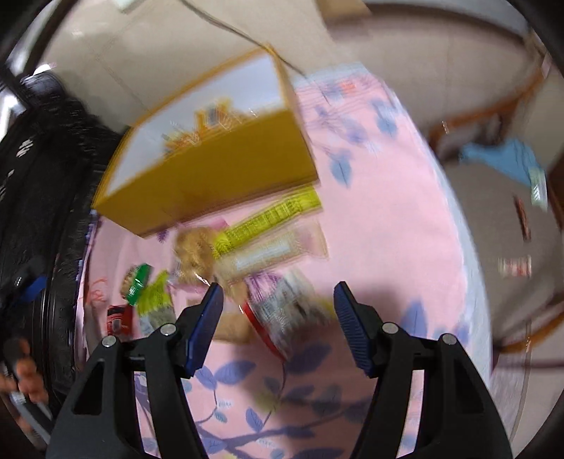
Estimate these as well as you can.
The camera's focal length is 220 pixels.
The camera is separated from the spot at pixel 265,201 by 27 cm.
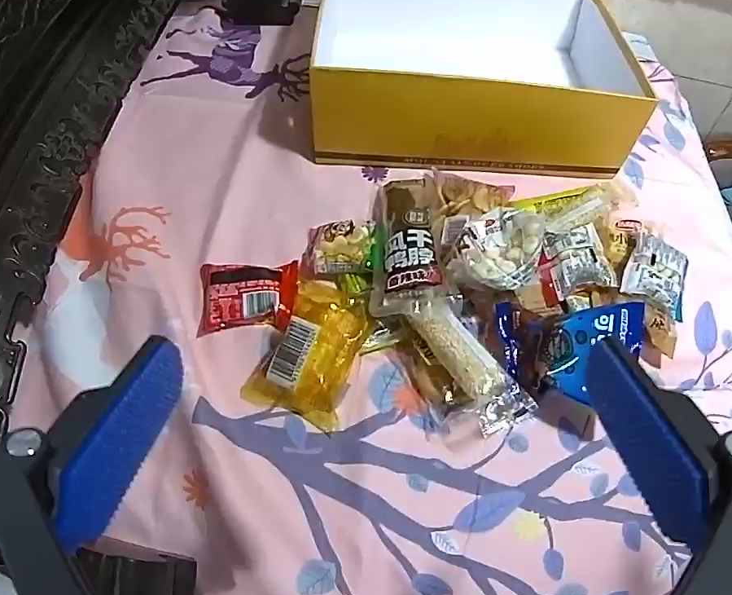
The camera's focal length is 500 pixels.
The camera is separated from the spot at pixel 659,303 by 38 cm.
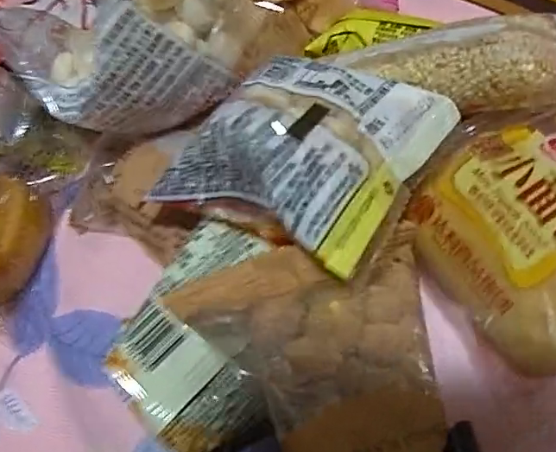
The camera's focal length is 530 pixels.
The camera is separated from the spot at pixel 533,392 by 13 cm.
